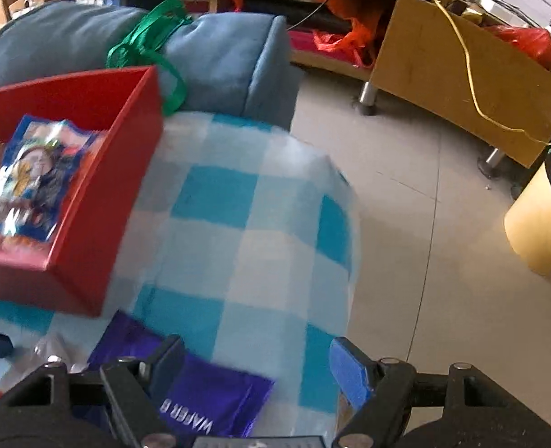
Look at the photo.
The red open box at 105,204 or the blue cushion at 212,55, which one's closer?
The red open box.

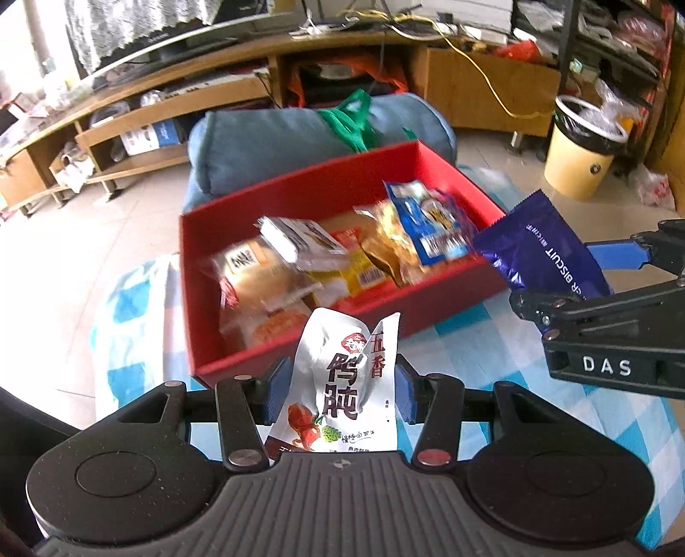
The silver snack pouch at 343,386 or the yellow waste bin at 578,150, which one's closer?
The silver snack pouch.

